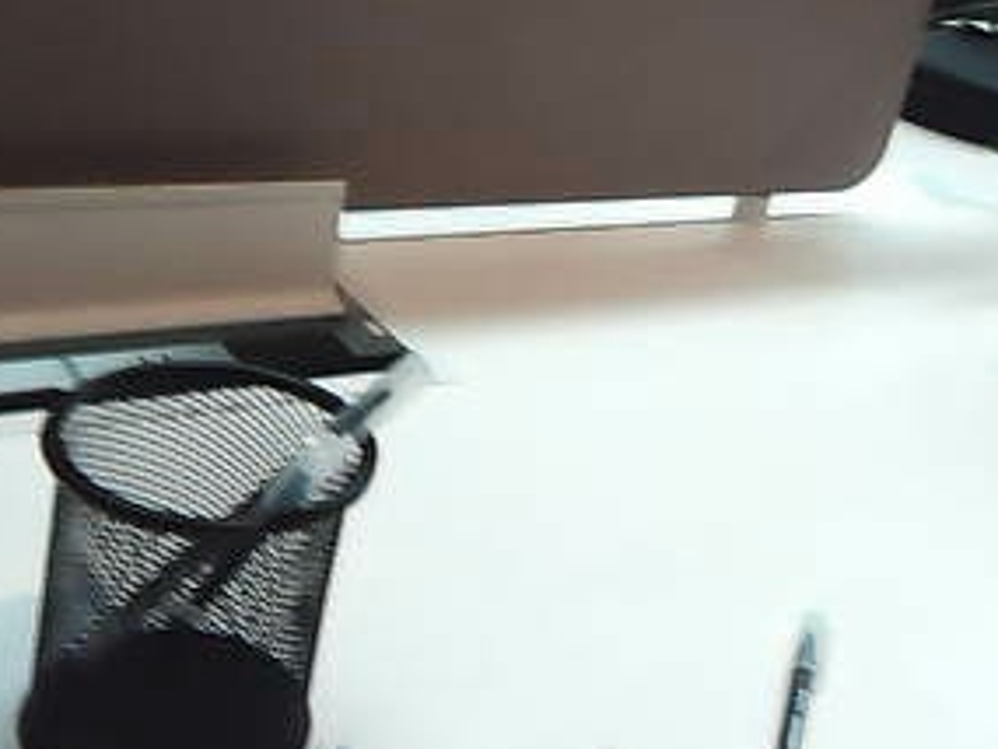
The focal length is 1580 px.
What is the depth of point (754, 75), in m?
0.951
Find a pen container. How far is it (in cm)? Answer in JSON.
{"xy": [166, 708], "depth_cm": 42.9}
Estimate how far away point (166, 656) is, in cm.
42.2
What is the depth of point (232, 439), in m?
0.483
